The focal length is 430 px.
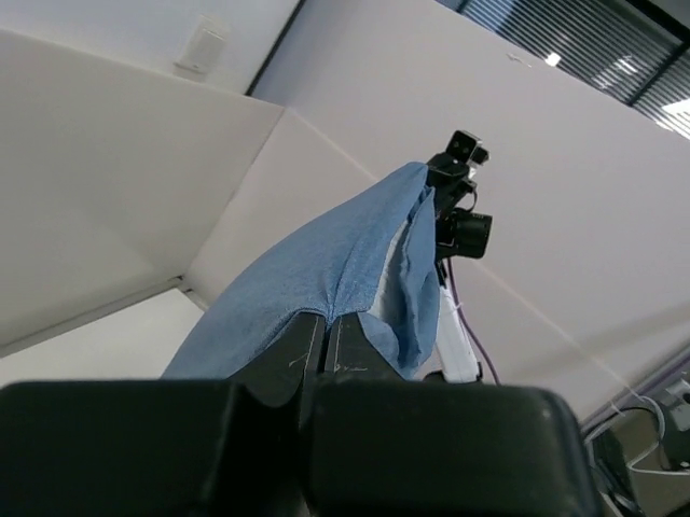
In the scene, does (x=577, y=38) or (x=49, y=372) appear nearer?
(x=49, y=372)

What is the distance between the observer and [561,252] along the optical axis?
894mm

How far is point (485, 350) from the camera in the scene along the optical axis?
3.246 ft

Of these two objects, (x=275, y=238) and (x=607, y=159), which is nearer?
(x=607, y=159)

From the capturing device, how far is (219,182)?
3.223 ft

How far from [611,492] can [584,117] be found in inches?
33.26

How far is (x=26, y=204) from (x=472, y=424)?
26.14 inches

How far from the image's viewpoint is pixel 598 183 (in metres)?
0.837

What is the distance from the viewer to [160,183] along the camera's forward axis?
30.64 inches

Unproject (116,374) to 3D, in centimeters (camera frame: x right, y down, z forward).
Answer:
(-44.8, 22.0, 82.5)

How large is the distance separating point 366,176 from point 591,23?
1.973m

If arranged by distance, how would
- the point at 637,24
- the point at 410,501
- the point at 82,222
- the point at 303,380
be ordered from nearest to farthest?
1. the point at 410,501
2. the point at 303,380
3. the point at 82,222
4. the point at 637,24

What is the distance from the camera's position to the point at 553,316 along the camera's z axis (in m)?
0.934

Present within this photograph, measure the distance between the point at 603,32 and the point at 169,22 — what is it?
7.790 ft

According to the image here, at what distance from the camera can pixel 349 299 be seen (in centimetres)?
12.5

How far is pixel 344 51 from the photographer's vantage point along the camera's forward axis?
36.34 inches

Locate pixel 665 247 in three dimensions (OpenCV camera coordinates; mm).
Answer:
(633, -30, 826)
